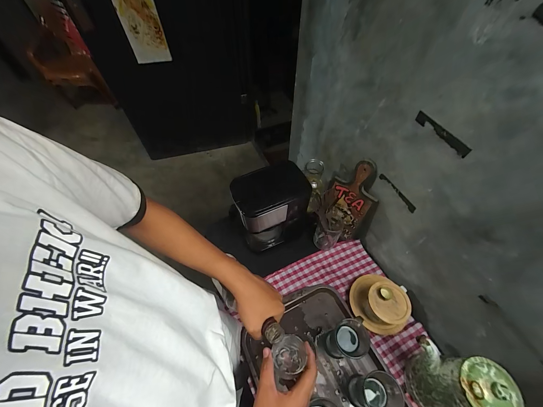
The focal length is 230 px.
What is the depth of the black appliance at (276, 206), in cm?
70.4
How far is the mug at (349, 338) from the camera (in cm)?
56.7
